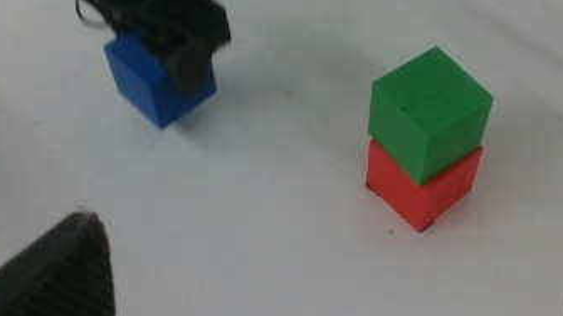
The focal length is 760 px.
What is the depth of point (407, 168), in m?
0.45
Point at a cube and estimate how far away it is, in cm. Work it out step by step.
Pixel: (431, 105)
Edges: (386, 150), (468, 75)
Apparent size = sqrt((468 - 386)^2 + (150 - 75)^2) = 111 px
Real size ≈ 6.5 cm
Distance = focal length * real size / apparent size = 760 * 6.5 / 111 = 44.5 cm
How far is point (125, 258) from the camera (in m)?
0.47
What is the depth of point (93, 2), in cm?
43.9
